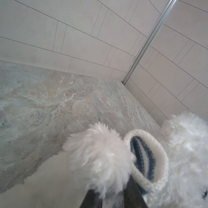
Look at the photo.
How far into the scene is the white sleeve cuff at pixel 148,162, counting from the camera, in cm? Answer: Looks like 8.8cm.
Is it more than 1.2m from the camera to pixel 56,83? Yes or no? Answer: No
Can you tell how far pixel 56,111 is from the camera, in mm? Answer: 415mm from the camera.
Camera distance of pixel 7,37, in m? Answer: Somewhere near 0.471m.
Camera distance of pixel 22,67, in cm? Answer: Roughly 50.7cm from the viewpoint.
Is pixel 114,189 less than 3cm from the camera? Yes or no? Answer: No
